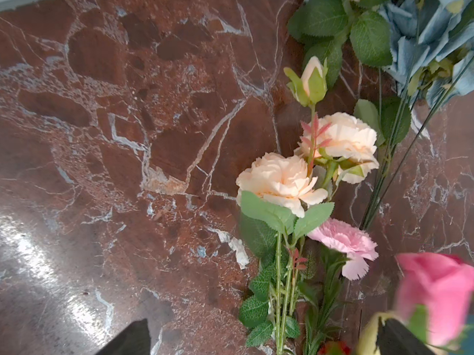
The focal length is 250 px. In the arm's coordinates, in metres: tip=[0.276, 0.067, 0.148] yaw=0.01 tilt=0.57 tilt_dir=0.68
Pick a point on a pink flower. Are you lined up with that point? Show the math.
Pink flower: at (344, 238)
Going straight down, the gripper lands at: (194, 236)
Offset right in the image ≈ 0.126 m
Offset up in the image ≈ -0.005 m
Image right, in the arm's axes = (cos(yaw), sin(yaw)) = (cos(0.01), sin(0.01)) = (1.000, 0.010)
Image up, in the arm's axes = (-sin(yaw), cos(yaw)) = (-0.010, 1.000)
Move = offset right × image right + offset up × image up = 0.126 × (1.000, 0.010) + (-0.005) × (-0.010, 1.000) = (0.126, -0.004) m
Target = tip + move = (0.276, 0.067) + (0.126, -0.004) = (0.402, 0.063) m
Distance to move = √(0.126² + (-0.004)²) = 0.126 m
Lined up (within 0.02 m)? 0.126 ≥ 0.02, so no
